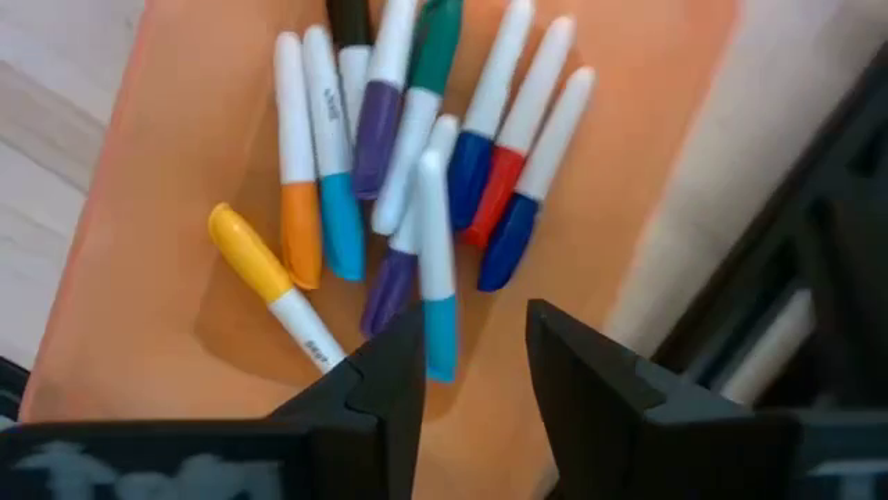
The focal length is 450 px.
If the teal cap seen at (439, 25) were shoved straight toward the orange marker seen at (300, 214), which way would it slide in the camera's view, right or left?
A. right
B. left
B. left
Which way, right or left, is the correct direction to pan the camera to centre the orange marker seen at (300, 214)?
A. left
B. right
A. left
